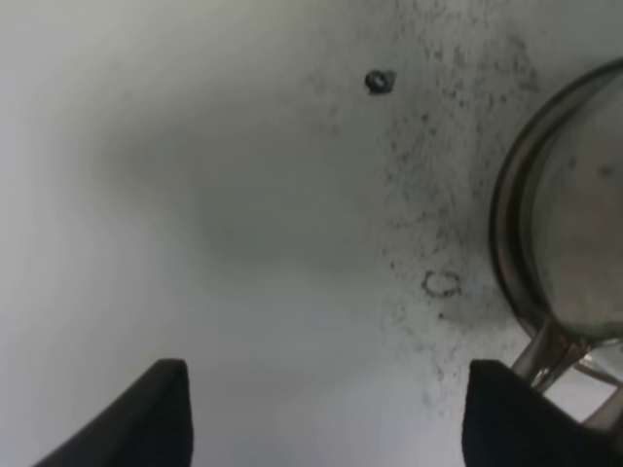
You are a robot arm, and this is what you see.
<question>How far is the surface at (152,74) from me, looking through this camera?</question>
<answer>about 18.1 centimeters</answer>
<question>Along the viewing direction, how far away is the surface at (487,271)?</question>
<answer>about 17.5 centimeters</answer>
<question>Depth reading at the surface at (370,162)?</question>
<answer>about 17.6 centimeters</answer>
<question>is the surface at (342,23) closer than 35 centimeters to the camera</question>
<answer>yes</answer>
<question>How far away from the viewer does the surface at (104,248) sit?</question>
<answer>about 18.8 centimeters</answer>
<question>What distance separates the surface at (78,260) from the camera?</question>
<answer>about 19.0 centimeters</answer>
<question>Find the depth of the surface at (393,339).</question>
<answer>about 18.1 centimeters</answer>
